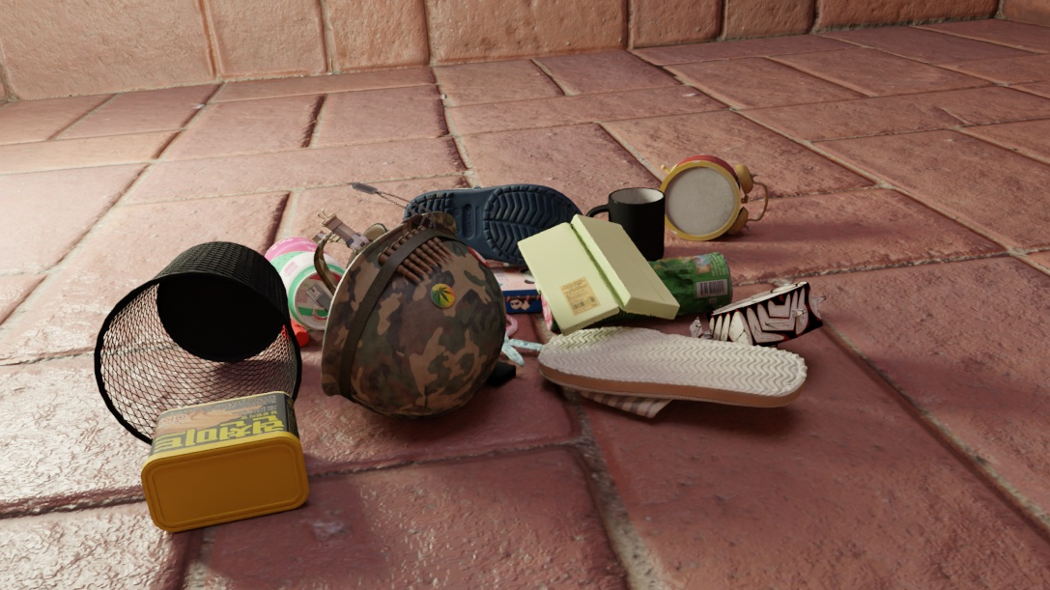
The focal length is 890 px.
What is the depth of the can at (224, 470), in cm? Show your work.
Edges: (140, 480), (302, 448)
Actual size across the view ≈ 14.6 cm
Apparent size = √((302 - 140)² + (480 - 448)²) = 165 px
Distance from the camera = focal length × actual size / apparent size = 890 × 14.6 / 165 = 78.8 cm
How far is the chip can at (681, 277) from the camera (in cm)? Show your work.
Edges: (544, 305), (731, 279)
Actual size across the view ≈ 22.6 cm
Apparent size = √((731 - 544)² + (305 - 279)²) = 189 px
Distance from the camera = focal length × actual size / apparent size = 890 × 22.6 / 189 = 106.4 cm
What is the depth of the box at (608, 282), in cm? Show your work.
Edges: (519, 242), (677, 313)
Actual size across the view ≈ 19.4 cm
Apparent size = √((677 - 519)² + (313 - 242)²) = 173 px
Distance from the camera = focal length × actual size / apparent size = 890 × 19.4 / 173 = 99.8 cm
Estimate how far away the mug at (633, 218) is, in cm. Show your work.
Edges: (586, 215), (665, 215)
Actual size across the view ≈ 11.1 cm
Apparent size = 665 - 586 = 79 px
Distance from the camera = focal length × actual size / apparent size = 890 × 11.1 / 79 = 125.1 cm
